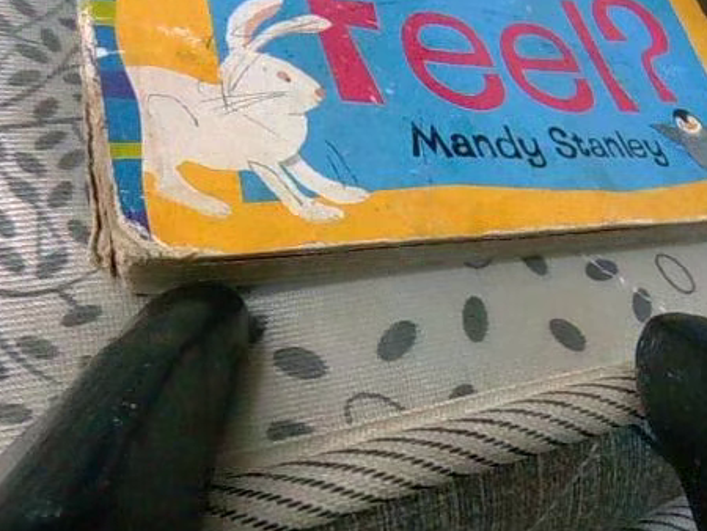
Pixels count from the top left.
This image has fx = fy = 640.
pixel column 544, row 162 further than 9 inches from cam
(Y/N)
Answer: N
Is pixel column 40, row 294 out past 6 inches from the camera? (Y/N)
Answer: N
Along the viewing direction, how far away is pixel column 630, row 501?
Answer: 4.5 inches
